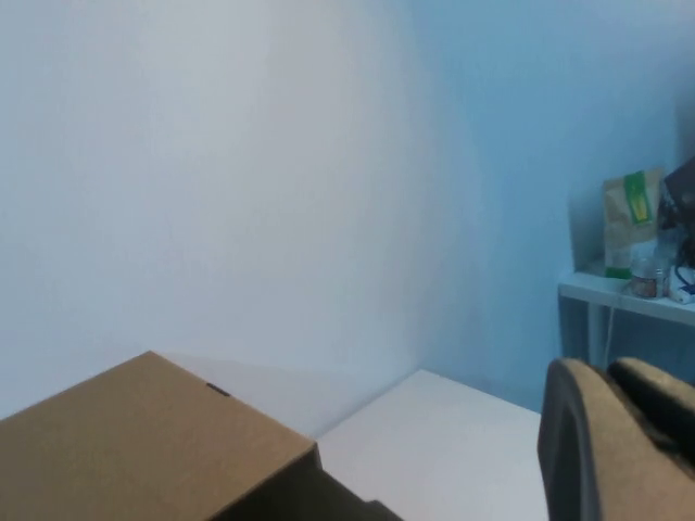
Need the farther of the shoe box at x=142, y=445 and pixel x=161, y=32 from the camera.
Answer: pixel x=161, y=32
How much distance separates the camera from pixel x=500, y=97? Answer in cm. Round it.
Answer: 132
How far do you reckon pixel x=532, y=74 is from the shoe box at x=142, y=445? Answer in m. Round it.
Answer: 1.10
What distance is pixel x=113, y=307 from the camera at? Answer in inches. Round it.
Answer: 33
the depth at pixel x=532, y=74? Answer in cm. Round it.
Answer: 138
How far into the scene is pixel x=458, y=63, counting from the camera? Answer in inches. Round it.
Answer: 48
